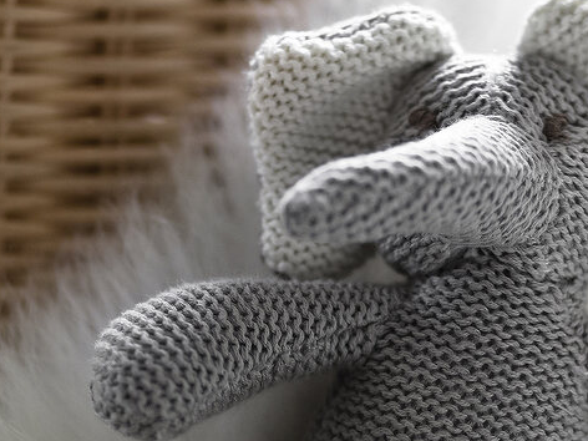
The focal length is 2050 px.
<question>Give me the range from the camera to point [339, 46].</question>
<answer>47 cm</answer>
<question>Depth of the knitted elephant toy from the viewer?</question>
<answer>46 cm</answer>
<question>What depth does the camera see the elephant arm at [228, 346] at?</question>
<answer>45 cm</answer>
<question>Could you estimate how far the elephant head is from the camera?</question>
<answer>44 cm</answer>
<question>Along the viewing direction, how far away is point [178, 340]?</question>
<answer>44 cm</answer>
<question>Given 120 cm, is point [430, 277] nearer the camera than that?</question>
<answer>yes</answer>
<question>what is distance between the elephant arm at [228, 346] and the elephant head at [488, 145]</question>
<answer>7 cm</answer>
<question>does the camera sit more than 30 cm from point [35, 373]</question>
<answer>yes</answer>
